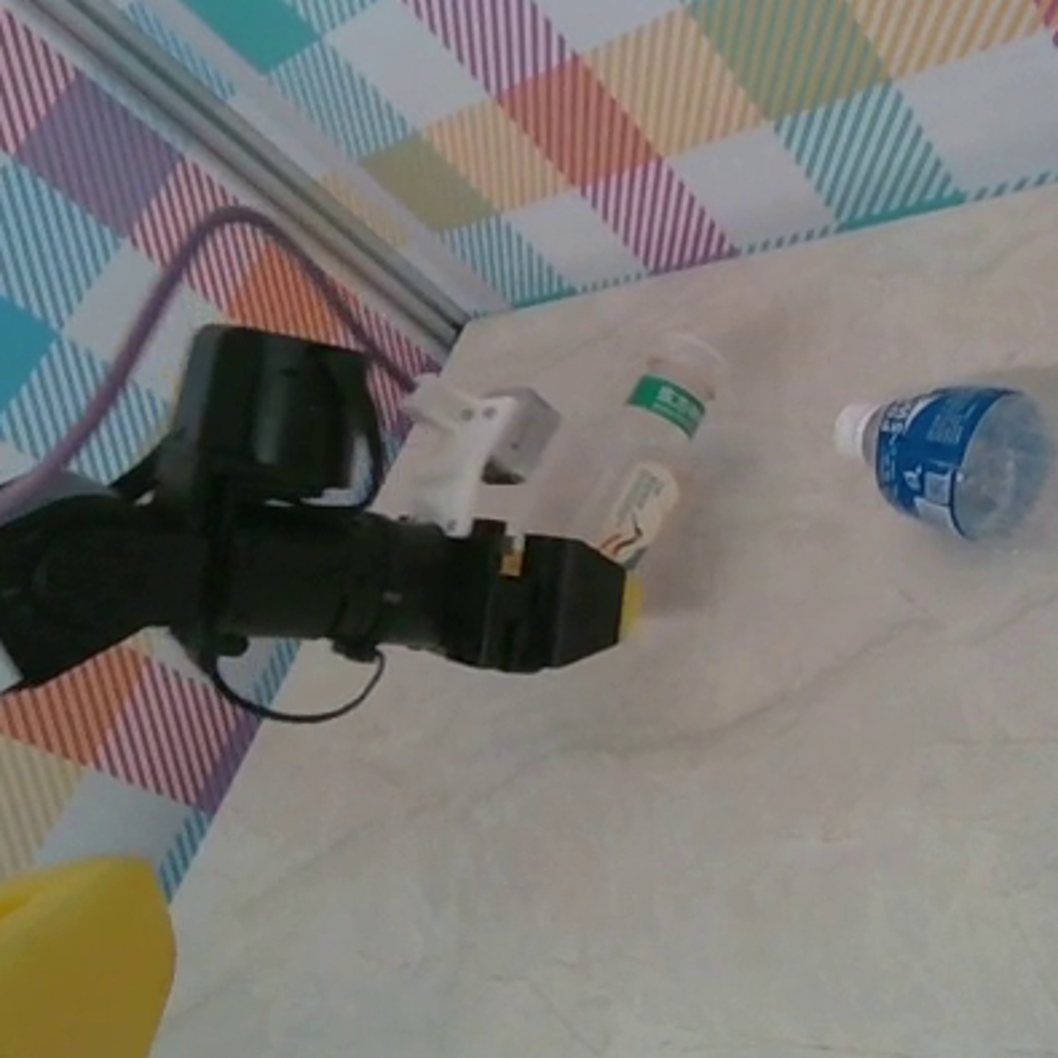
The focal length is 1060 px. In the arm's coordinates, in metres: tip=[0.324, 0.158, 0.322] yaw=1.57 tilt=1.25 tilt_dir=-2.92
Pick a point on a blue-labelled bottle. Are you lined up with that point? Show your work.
Blue-labelled bottle: pixel (968, 456)
Where the gripper would land if lowered straight down: right of the image
Error right in the image ≈ -0.027 m
Error up in the image ≈ 0.270 m
Image right, in the arm's axes = (cos(yaw), sin(yaw)) = (cos(1.57), sin(1.57)) = (0.001, 1.000)
Image up, in the arm's axes = (-sin(yaw), cos(yaw)) = (-1.000, 0.001)
Move = error right × image right + error up × image up = -0.027 × (0.001, 1.000) + 0.270 × (-1.000, 0.001) = (-0.270, -0.027) m
Target = tip + move = (0.324, 0.158) + (-0.270, -0.027) = (0.054, 0.131) m
Distance to move = √((-0.270)² + (-0.027)²) = 0.271 m
Lined up (within 0.02 m)? 0.271 ≥ 0.02, so no
